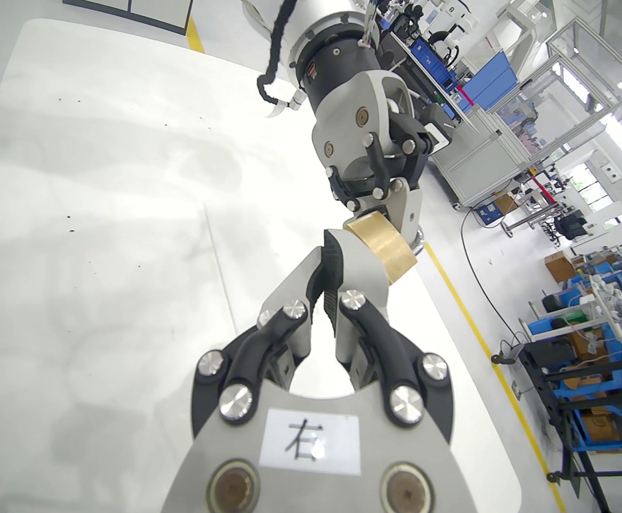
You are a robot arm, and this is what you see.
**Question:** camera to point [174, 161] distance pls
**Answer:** Approx. 12.3 inches

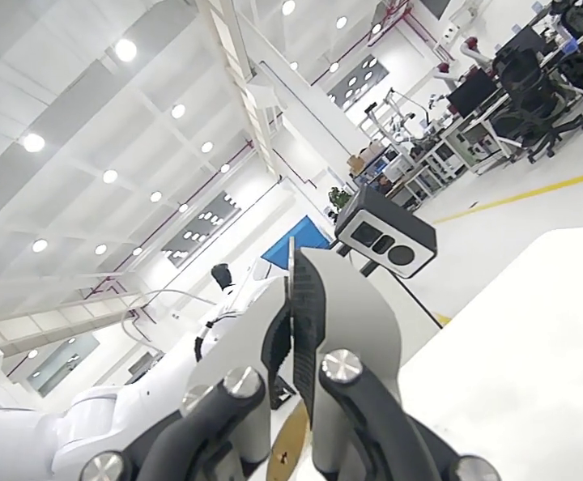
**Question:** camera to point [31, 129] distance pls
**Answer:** Approx. 146.2 inches

